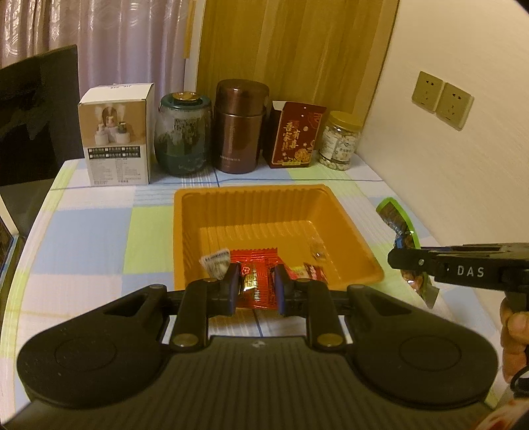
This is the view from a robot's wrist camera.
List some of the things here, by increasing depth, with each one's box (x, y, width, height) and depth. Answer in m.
white snack packet: [199, 248, 32, 32], 0.334 m
white brown cardboard box: [78, 83, 77, 103], 0.365 m
wall power socket: [436, 83, 38, 47], 0.385 m
dark green jar: [154, 92, 57, 84], 0.446 m
wall power socket: [412, 71, 32, 41], 0.453 m
orange plastic tray: [173, 185, 211, 105], 0.454 m
brown thermos: [212, 79, 57, 95], 0.461 m
dark red box: [263, 101, 63, 67], 0.538 m
plastic jar: [318, 111, 43, 59], 0.578 m

